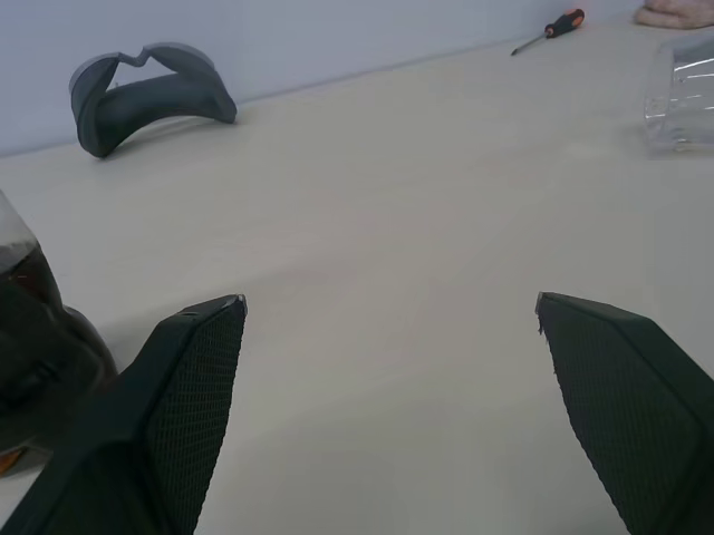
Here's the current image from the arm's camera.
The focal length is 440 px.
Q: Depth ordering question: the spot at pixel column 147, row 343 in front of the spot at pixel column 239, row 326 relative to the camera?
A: Yes.
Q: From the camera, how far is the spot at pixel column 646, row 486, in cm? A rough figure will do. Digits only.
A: 7
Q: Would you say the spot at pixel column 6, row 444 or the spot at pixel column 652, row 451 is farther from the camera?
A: spot at pixel column 6, row 444
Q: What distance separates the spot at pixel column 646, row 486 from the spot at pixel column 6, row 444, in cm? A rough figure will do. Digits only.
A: 18
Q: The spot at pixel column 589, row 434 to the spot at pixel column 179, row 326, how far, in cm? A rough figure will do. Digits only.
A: 8
